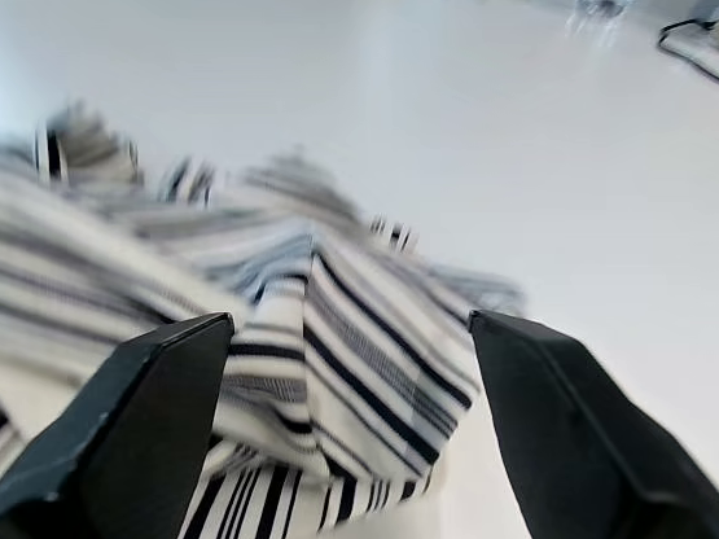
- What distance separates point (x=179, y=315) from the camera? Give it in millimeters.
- 128 mm
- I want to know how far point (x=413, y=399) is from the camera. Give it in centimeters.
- 12.8 cm
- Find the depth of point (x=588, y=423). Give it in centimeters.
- 5.5 cm
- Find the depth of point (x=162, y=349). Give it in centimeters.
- 6.9 cm
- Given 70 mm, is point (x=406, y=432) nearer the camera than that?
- no
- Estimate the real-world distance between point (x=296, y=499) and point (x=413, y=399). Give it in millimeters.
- 48 mm
